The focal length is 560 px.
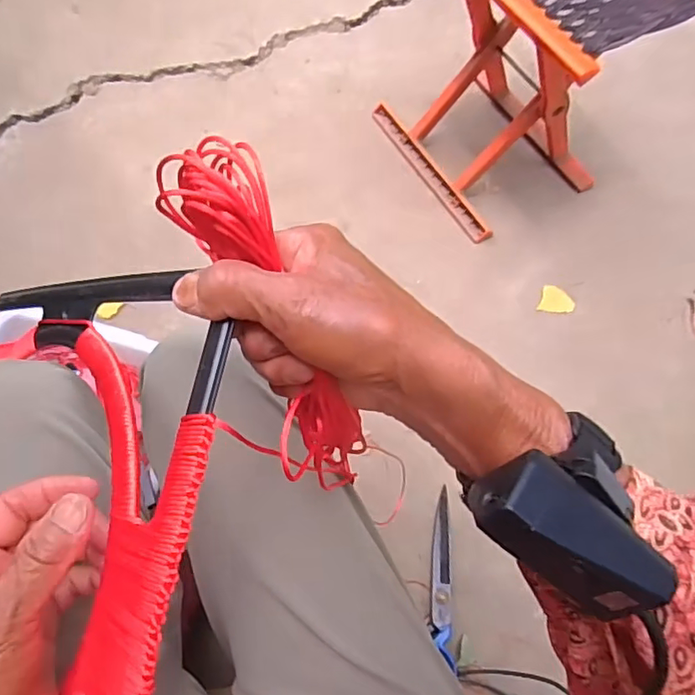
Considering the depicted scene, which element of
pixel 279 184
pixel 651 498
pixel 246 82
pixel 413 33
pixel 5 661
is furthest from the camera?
pixel 413 33

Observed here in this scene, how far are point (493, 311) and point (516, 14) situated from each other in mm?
403

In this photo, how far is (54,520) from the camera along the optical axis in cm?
22.0

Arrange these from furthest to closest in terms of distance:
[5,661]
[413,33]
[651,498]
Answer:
[413,33] → [651,498] → [5,661]

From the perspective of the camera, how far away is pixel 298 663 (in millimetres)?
348

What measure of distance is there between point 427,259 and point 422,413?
2.426 ft

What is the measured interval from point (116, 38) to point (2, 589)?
1.198m

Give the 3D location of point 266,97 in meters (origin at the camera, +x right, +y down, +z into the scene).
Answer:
(-0.168, -0.470, 1.109)

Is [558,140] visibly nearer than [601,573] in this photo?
No

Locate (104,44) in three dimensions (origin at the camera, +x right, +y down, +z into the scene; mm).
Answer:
(-489, -592, 1101)

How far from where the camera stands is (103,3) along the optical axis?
114.0 centimetres

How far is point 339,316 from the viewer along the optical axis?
23.2 cm

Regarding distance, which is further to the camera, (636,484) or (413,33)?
(413,33)

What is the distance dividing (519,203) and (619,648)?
92.8cm

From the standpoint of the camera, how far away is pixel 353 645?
1.123 feet

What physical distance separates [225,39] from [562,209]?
720 millimetres

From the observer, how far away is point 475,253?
101.3 centimetres

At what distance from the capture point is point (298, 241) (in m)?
0.263

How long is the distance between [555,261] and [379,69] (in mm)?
516

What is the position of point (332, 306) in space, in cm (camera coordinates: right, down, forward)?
(-0.8, -1.5, 23.4)

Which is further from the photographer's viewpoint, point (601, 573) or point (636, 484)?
point (636, 484)

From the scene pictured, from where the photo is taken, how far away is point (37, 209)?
925mm

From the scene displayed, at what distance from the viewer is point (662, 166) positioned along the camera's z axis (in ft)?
3.838
